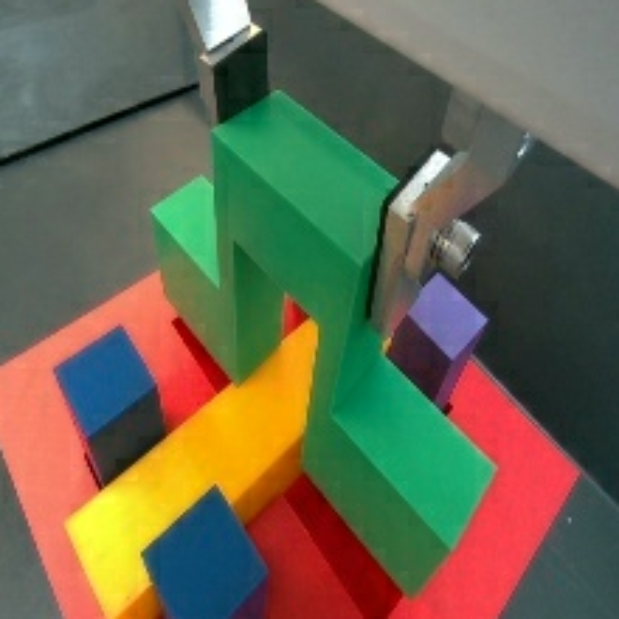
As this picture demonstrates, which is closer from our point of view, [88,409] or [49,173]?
[88,409]

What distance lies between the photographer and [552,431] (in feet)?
1.04

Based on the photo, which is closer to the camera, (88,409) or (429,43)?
(429,43)

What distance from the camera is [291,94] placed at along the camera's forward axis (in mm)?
450

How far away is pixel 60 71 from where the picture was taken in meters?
0.41

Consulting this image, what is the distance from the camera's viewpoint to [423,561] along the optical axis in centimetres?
14.3

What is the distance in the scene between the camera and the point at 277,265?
137 millimetres

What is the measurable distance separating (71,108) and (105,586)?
1.239ft

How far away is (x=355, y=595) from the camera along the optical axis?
0.723 feet

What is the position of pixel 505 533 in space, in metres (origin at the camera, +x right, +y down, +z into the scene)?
(0.096, 0.083, 0.217)

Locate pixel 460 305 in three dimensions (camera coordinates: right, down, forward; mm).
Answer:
(72, -1, 215)

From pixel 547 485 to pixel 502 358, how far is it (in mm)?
108

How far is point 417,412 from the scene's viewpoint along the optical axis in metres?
0.15

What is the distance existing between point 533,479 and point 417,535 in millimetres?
127

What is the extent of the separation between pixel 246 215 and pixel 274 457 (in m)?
0.09

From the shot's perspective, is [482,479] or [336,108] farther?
[336,108]

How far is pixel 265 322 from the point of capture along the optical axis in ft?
0.64

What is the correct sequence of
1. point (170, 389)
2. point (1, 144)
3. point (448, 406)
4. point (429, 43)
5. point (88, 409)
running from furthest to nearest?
1. point (1, 144)
2. point (448, 406)
3. point (170, 389)
4. point (88, 409)
5. point (429, 43)

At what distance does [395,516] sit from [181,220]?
12.5 centimetres

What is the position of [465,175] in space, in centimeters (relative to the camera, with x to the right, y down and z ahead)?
(3.3, -2.1, 9.5)

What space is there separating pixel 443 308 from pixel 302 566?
0.366 ft

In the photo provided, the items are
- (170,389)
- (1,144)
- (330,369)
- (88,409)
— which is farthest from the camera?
(1,144)

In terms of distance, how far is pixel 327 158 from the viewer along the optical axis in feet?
0.43
